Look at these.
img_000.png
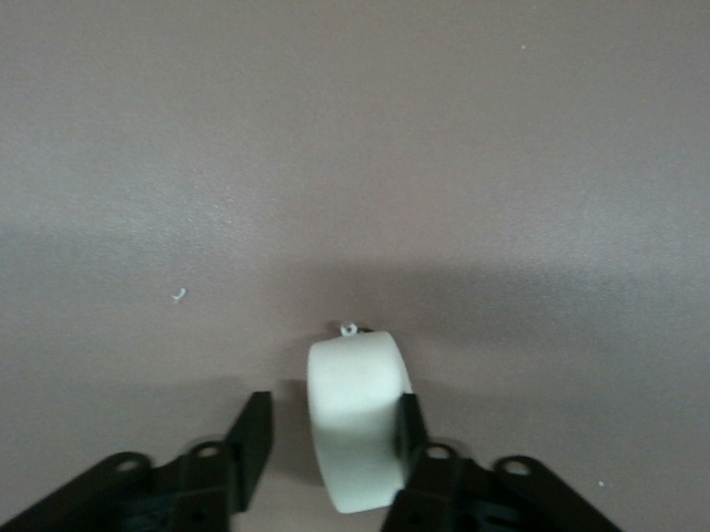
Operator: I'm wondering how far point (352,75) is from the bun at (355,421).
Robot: 138 mm
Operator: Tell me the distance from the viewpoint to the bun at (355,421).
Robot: 142 mm
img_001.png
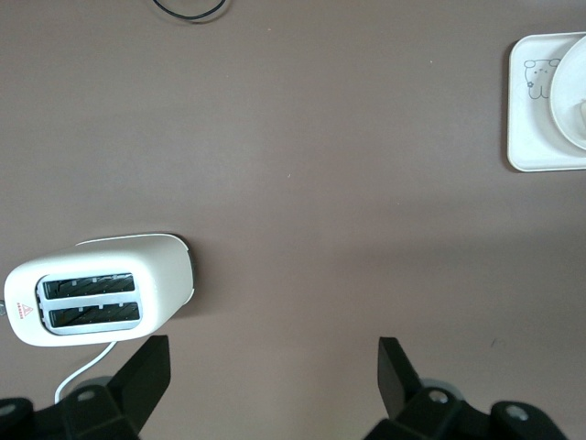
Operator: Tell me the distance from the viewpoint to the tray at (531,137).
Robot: 607 mm
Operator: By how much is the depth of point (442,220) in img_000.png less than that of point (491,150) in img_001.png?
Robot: 430 mm
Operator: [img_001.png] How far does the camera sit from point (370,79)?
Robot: 604 mm
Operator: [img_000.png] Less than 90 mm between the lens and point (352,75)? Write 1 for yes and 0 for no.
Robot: 0
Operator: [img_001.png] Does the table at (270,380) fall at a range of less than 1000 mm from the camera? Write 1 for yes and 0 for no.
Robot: 1
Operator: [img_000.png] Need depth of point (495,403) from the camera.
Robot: 188 mm
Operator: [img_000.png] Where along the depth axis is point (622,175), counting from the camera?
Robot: 190 mm
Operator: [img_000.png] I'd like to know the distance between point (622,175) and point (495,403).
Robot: 116 mm
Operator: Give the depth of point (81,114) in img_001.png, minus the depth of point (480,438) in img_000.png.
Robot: 429 mm
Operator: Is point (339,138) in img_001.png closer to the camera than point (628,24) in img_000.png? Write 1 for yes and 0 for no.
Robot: 0
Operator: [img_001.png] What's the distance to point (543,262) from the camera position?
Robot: 635 mm
